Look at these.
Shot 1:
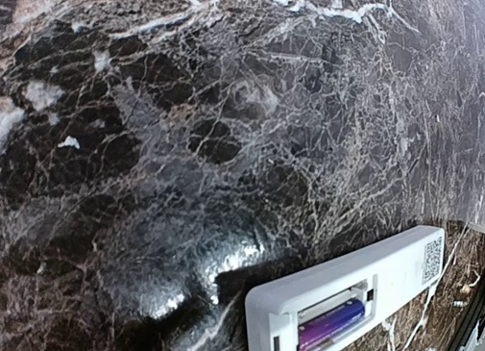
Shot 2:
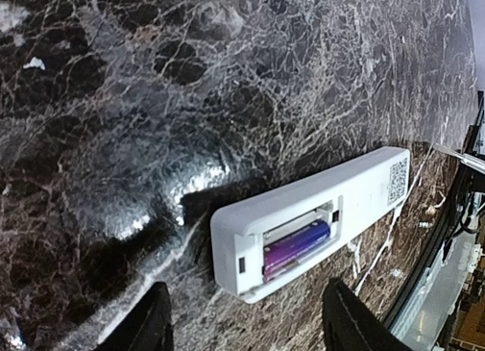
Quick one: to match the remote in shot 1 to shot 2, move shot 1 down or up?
up
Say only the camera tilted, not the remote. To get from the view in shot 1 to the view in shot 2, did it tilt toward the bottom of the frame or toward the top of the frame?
toward the bottom of the frame
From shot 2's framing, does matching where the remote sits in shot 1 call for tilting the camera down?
no
